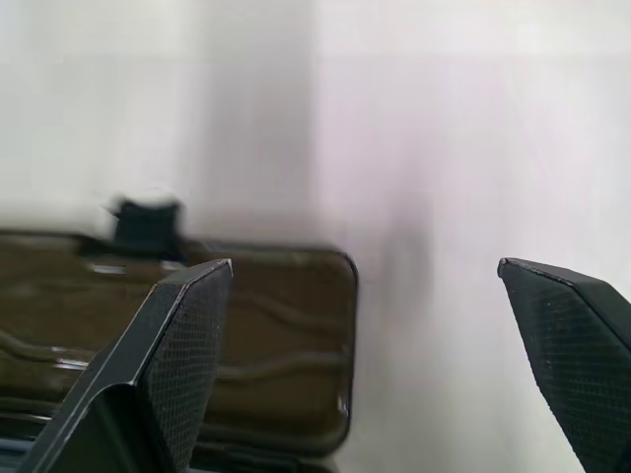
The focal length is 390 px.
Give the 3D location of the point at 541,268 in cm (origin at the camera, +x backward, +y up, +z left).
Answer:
(-8.6, -0.7, -5.2)

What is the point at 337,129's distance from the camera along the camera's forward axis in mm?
166

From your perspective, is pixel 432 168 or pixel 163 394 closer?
pixel 163 394

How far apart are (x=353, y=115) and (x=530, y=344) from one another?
0.372ft

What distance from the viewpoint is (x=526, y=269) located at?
0.089 metres

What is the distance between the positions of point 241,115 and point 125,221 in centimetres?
6.7

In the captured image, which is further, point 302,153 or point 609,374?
point 302,153

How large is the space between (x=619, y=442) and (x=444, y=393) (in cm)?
7.3

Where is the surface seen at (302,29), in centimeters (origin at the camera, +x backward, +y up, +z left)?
(-17.3, 9.3, 0.4)

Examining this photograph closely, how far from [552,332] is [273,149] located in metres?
0.125

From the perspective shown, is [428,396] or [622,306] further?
[428,396]

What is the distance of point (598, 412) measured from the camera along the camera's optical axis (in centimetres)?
6.6

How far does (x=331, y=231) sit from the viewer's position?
0.157 metres

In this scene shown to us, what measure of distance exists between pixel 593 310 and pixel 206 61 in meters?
0.174

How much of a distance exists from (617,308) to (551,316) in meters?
0.014

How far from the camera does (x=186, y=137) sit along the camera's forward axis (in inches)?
6.83

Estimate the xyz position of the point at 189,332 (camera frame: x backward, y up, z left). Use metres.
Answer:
(-0.072, -0.018, 0.022)

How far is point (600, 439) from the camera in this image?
0.066 m

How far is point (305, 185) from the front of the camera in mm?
164

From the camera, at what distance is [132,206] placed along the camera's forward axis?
0.533 feet

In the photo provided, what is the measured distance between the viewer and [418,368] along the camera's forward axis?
0.138 metres
